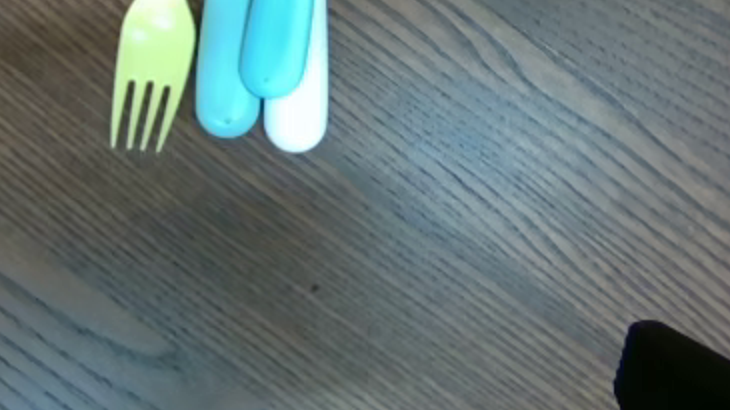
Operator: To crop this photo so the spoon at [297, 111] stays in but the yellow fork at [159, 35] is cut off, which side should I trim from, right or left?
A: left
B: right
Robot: A
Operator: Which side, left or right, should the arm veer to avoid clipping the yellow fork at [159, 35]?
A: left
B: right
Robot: B
